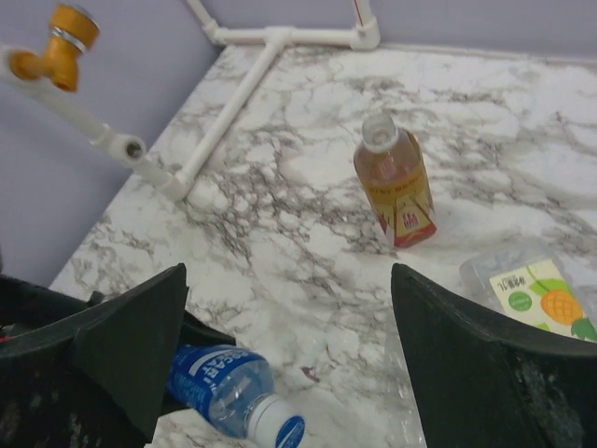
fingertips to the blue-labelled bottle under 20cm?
Yep
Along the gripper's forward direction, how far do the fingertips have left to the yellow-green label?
6.7cm
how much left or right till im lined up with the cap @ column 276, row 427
Left: 1.0cm
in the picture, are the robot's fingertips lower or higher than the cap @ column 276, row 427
Higher
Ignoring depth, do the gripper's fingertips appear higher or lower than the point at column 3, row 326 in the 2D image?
Higher
